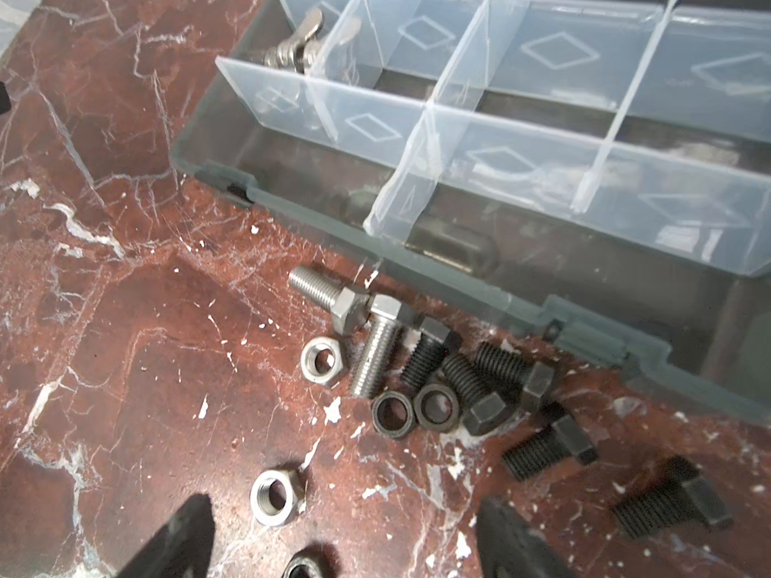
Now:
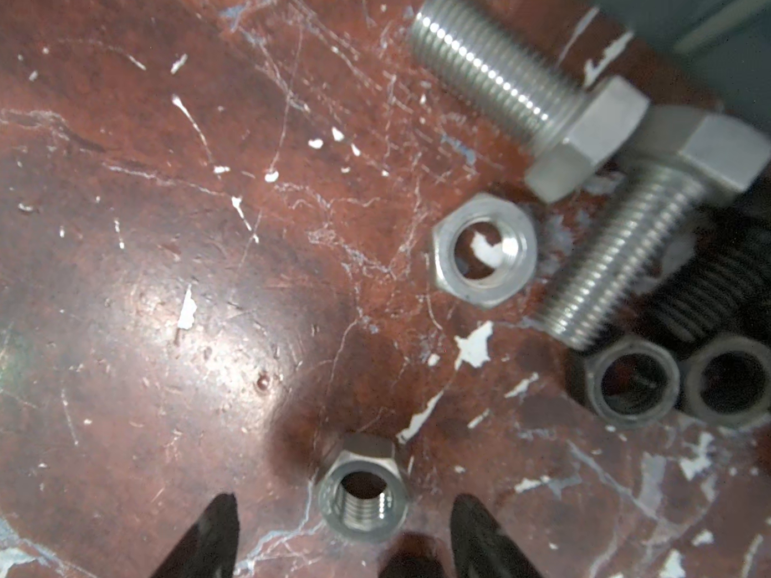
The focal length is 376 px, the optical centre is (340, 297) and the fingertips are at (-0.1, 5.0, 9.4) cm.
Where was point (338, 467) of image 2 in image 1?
[260, 476]
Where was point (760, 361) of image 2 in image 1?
[445, 393]
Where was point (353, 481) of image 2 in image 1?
[273, 495]
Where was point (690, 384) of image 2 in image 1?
[416, 410]
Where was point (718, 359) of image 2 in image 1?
[428, 396]
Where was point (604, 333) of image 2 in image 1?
[376, 390]
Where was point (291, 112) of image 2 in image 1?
[252, 315]
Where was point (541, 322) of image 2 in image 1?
[350, 389]
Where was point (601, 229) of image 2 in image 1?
[367, 344]
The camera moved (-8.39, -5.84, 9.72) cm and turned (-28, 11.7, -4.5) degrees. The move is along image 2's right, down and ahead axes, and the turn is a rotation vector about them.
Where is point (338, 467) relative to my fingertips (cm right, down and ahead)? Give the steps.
Match in image 1: (260, 476)
Lens distortion: small
With the camera's turn undone = (260, 476) rotated by (28, -11.7, 4.5) degrees = (179, 275)
Shift in y = 275 - 467 = -192 px
Pixels from centre = 275 - 297 = -22 px
Depth = (focal length * move down - pixels from centre * move ahead) / shift = (376 * (-5.84) - (-22) * 9.72) / (-192) = (-2195.84 - (-213.84)) / (-192) = -1982 / (-192) = 10.3 cm
Right of the camera ≈ 0.0 cm
Down from the camera ≈ 4.4 cm
From the fingertips = (right, down, depth) - fingertips = (0.0, 4.4, 10.3) - (-0.1, 5.0, 9.4) = (0.1, -0.6, 0.9) cm
If I closed now, would that point be between the fingertips? maybe
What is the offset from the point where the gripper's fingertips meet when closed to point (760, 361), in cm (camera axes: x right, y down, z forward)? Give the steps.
Match in image 1: (445, 393)
Lens distortion: small
With the camera's turn undone = (445, 393) rotated by (28, -11.7, 4.5) degrees = (364, 210)
Shift in x = 364 - 760 = -396 px
Pixels from centre = 364 - 340 = 24 px
Depth = (focal length * move right - pixels from centre * move ahead) / shift = (376 * (-8.39) - 24 * 9.72) / (-396) = (-3154.64 - 233.28) / (-396) = -3387.92 / (-396) = 8.6 cm
Right of the camera ≈ 9.7 cm
Down from the camera ≈ 1.3 cm
From the fingertips = (right, down, depth) - fingertips = (9.7, 1.3, 8.6) - (-0.1, 5.0, 9.4) = (9.8, -3.7, -0.8) cm
If I closed now, would that point be between the fingertips? no
